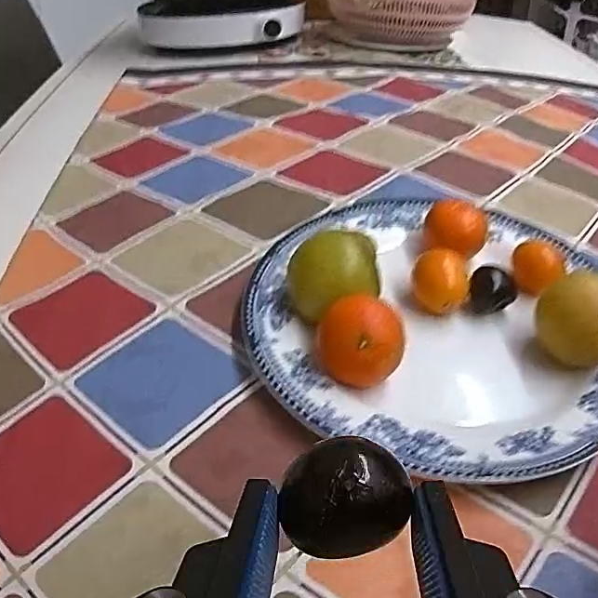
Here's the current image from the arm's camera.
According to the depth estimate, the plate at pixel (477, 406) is ten inches from the camera.
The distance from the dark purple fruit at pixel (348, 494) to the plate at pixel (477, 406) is six inches.
